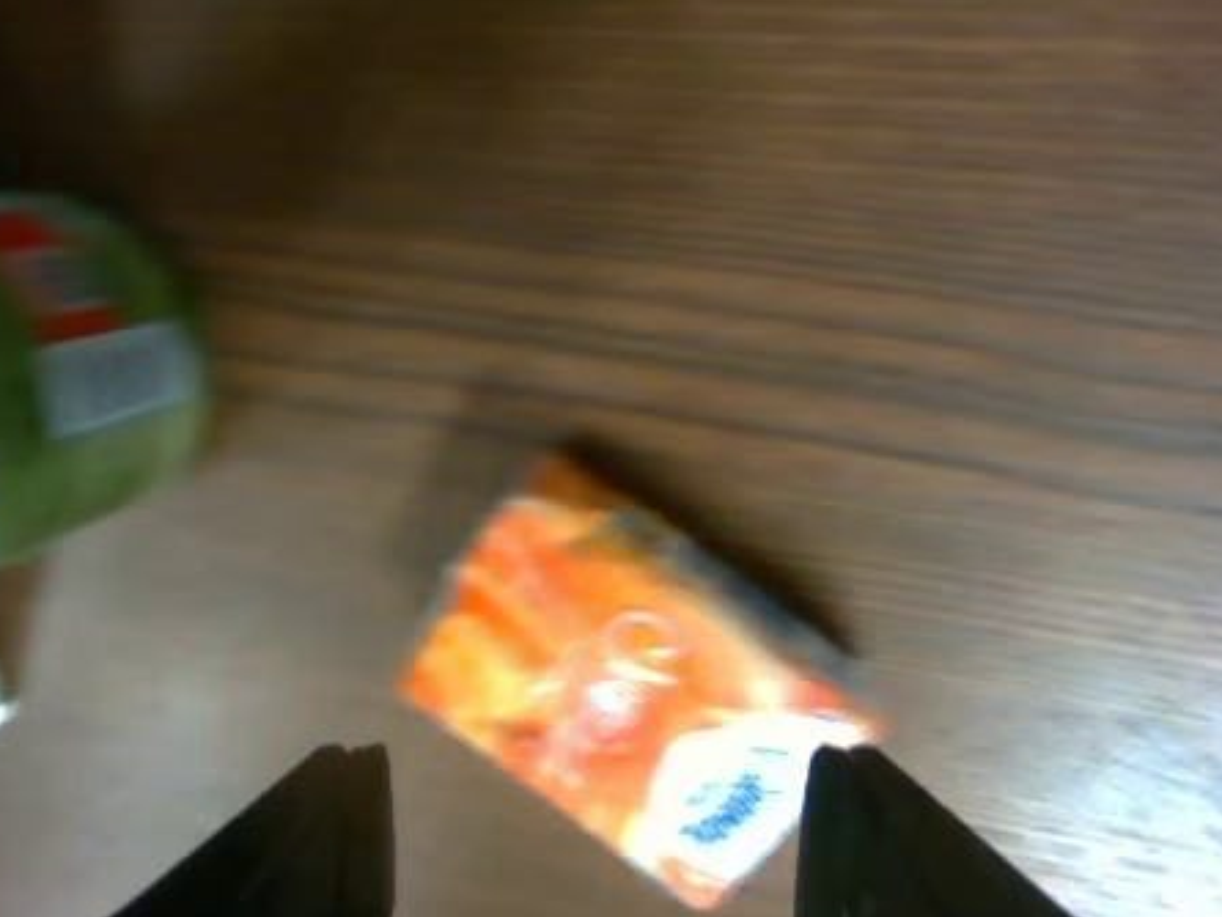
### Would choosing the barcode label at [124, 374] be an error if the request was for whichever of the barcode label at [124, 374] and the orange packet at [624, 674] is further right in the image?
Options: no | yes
yes

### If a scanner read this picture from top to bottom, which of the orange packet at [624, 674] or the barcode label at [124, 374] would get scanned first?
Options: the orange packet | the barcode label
the barcode label

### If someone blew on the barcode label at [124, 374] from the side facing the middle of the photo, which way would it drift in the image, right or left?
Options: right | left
left

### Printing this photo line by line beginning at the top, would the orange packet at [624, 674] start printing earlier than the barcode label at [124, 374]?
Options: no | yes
no

